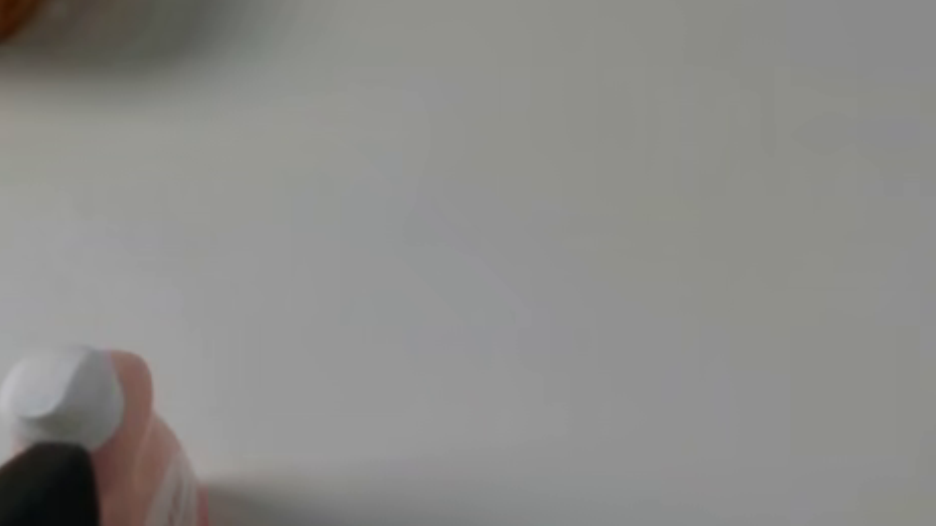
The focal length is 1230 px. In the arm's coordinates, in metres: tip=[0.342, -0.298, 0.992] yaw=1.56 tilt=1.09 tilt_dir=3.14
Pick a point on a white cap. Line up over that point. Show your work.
White cap: pixel (61, 395)
Going straight down, the gripper lands: below the image
Offset right in the image ≈ -0.111 m
Offset up in the image ≈ 0.095 m
Image right, in the arm's axes = (cos(yaw), sin(yaw)) = (cos(1.56), sin(1.56)) = (0.011, 1.000)
Image up, in the arm's axes = (-sin(yaw), cos(yaw)) = (-1.000, 0.011)
Move = offset right × image right + offset up × image up = -0.111 × (0.011, 1.000) + 0.095 × (-1.000, 0.011) = (-0.096, -0.110) m
Goal = tip + move = (0.342, -0.298) + (-0.096, -0.110) = (0.246, -0.408) m
Length of the move = √((-0.096)² + (-0.110)²) = 0.146 m
Already lined up (within 0.02 m)? 0.146 ≥ 0.02, so no
